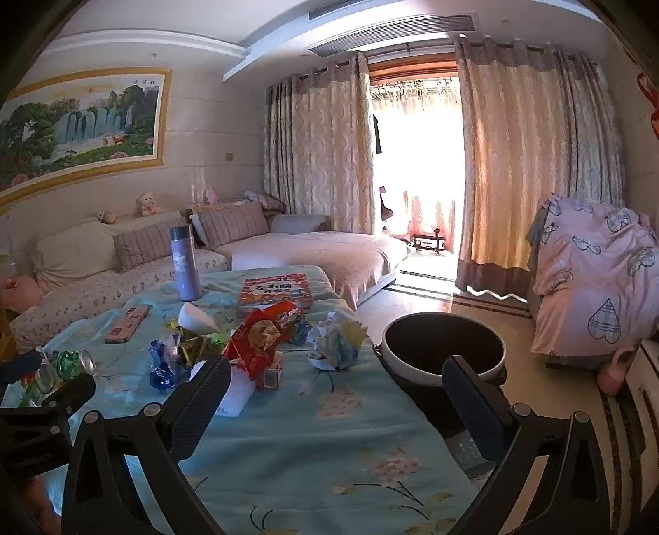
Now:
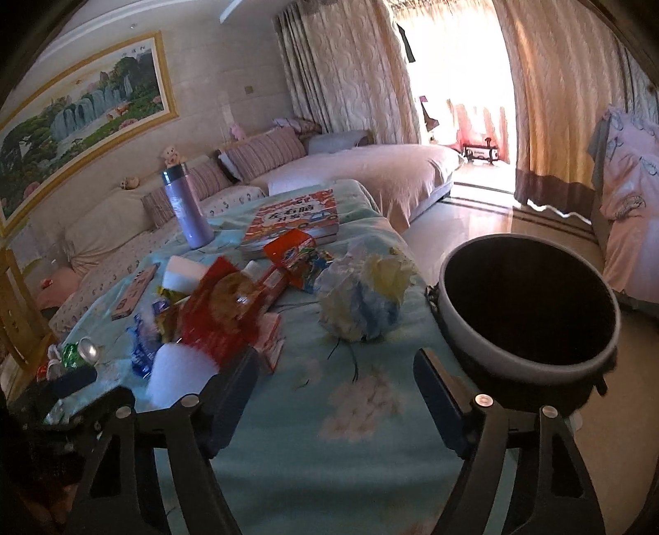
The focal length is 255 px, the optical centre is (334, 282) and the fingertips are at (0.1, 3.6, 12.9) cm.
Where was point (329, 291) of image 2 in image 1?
[318, 338]
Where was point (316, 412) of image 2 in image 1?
[311, 407]
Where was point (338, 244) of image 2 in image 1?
[313, 314]
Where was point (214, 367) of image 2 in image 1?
[248, 377]
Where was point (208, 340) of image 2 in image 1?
[245, 358]
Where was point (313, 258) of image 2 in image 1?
[298, 321]
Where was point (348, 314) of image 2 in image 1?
[331, 350]
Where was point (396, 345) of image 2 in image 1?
[357, 372]
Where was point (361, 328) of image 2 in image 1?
[338, 359]
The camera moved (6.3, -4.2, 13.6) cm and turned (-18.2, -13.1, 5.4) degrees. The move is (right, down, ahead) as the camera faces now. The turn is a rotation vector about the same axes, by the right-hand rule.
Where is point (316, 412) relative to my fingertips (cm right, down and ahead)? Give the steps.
Same point in image 1: (311, 407)
Lens distortion: small
Corrected for the turn = (311, 407) rotated by (18.2, 13.1, -5.4) degrees = (377, 317)
Shift in y = 317 - 412 = -95 px
Pixels from centre = 317 - 282 = 35 px
Depth = (focal length · move down - pixels from centre · move ahead) / shift = (255 · (-4.2) - 35 · 13.6) / (-95) = (-1071 - 476) / (-95) = -1547 / (-95) = 16.3 cm
Right of the camera ≈ -1.3 cm
Down from the camera ≈ 9.1 cm
Offset = (right, down, depth) - fingertips = (-1.3, 9.1, 16.3) - (0.1, 3.6, 12.9) = (-1.4, 5.5, 3.4) cm
Between the fingers? no
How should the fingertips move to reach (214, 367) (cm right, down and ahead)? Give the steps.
Same point in image 1: (248, 377)
Lens distortion: significant, but it mostly cancels in the depth
Corrected for the turn = (248, 377) rotated by (18.2, 13.1, -5.4) degrees = (318, 294)
Shift in x = 318 - 214 = 104 px
Pixels from centre = 318 - 334 = -16 px
Depth = (focal length · move right - pixels from centre · move ahead) / shift = (255 · 6.3 - (-16) · 13.6) / 104 = (1606.5 - (-217.6)) / 104 = 1824.1 / 104 = 17.5 cm
Right of the camera ≈ -9.3 cm
Down from the camera ≈ 6.6 cm
Offset = (right, down, depth) - fingertips = (-9.3, 6.6, 17.5) - (0.1, 3.6, 12.9) = (-9.4, 3.0, 4.6) cm
Between the fingers? no
